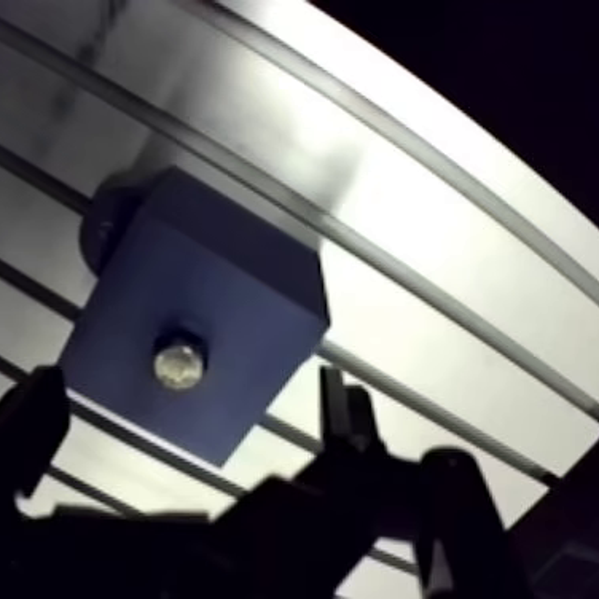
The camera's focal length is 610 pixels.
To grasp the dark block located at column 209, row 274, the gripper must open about 7.3 cm.
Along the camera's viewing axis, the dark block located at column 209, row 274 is 19.6 cm out.
